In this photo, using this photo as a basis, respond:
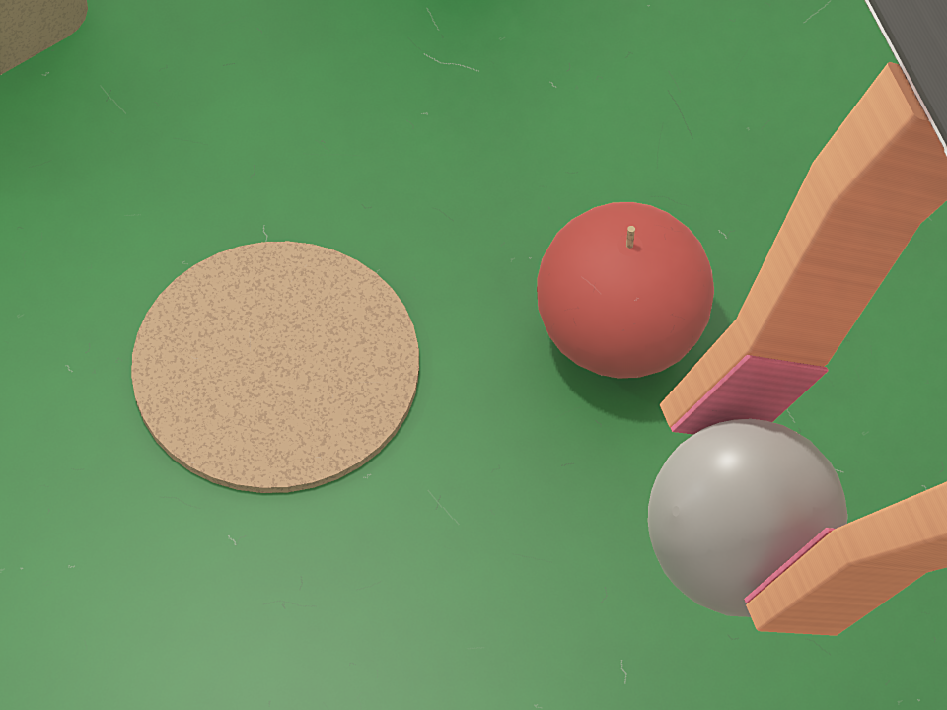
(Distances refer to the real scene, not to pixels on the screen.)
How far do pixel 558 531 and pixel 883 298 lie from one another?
15.3cm

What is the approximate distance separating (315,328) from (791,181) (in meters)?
0.19

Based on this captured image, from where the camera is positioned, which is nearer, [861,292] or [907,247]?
[861,292]

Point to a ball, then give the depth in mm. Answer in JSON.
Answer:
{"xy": [739, 509], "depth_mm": 493}

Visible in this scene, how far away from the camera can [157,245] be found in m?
0.94

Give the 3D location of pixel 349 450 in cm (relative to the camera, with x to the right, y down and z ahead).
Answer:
(-4.3, 3.3, 89.2)

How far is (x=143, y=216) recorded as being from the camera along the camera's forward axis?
37.31 inches

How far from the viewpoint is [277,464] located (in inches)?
35.01

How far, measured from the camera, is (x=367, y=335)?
3.007 feet

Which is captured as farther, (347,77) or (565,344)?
(347,77)

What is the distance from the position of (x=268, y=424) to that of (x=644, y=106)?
0.649 feet

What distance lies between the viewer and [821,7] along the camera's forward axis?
1000 mm

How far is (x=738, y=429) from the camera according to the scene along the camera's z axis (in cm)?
50.5

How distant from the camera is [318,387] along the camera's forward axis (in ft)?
2.97

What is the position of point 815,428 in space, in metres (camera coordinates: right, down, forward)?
(0.121, 0.026, 0.902)

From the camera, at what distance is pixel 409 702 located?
848 mm

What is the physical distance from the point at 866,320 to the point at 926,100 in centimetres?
47.2

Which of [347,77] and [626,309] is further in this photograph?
[347,77]
